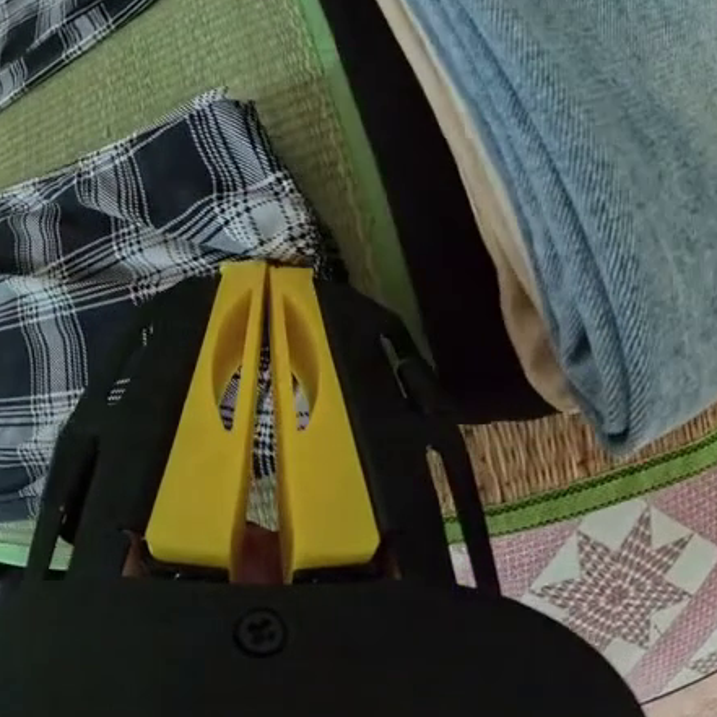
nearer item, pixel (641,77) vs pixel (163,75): Pixel (641,77).
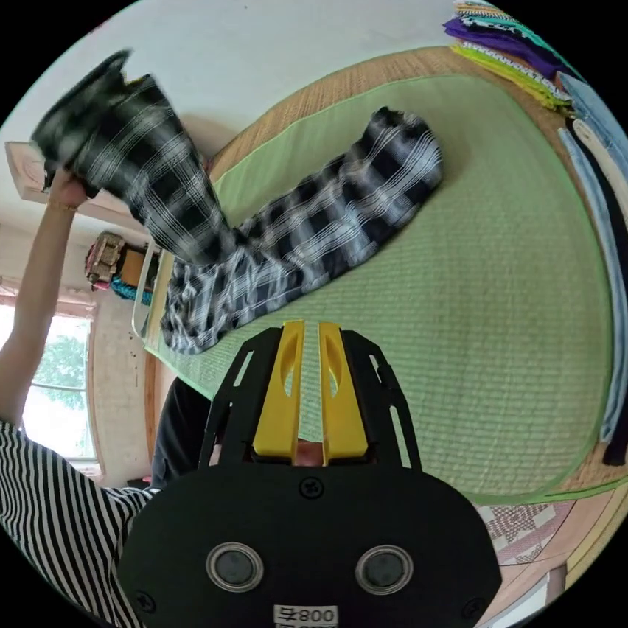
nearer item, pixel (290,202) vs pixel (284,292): Pixel (284,292).
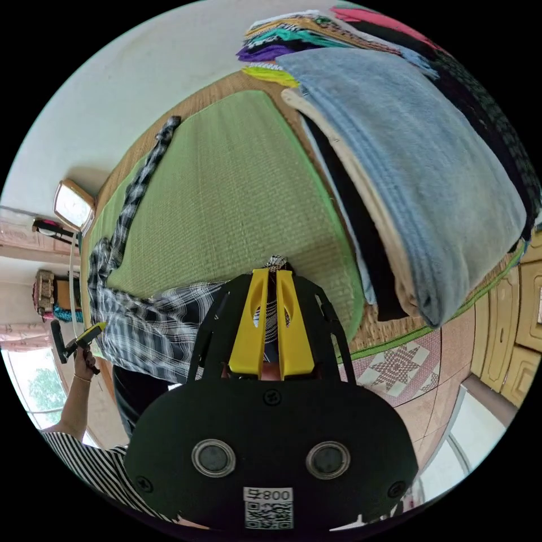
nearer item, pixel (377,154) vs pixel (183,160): Pixel (377,154).
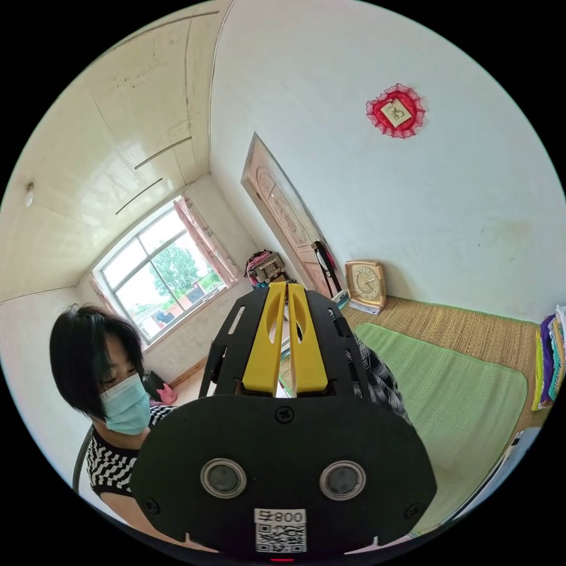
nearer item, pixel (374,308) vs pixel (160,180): Pixel (374,308).
